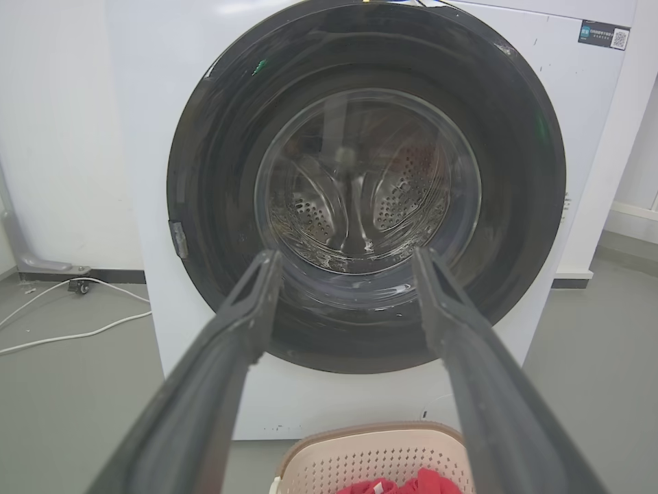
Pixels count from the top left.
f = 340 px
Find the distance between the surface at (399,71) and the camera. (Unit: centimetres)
37.0 cm
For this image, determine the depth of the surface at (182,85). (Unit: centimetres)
39.2 cm
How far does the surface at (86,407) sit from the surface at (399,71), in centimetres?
89.0 cm
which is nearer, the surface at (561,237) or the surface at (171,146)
the surface at (171,146)
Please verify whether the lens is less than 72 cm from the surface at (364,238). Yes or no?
yes
